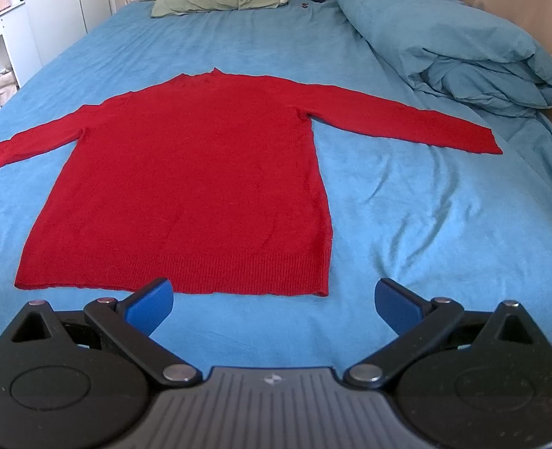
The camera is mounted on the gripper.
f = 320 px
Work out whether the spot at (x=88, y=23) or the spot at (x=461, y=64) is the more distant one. the spot at (x=88, y=23)
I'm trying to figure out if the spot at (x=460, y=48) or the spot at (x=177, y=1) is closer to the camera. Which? the spot at (x=460, y=48)
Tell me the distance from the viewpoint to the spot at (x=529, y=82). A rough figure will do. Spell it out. fifty-eight centimetres
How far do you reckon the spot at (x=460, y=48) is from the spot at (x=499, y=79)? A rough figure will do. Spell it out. fourteen centimetres
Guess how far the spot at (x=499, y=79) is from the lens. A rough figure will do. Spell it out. sixty centimetres
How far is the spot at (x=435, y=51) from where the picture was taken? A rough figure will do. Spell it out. sixty centimetres
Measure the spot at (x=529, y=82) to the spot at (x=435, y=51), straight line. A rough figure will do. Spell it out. thirty centimetres
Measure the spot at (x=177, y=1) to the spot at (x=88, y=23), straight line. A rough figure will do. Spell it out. sixty-one centimetres
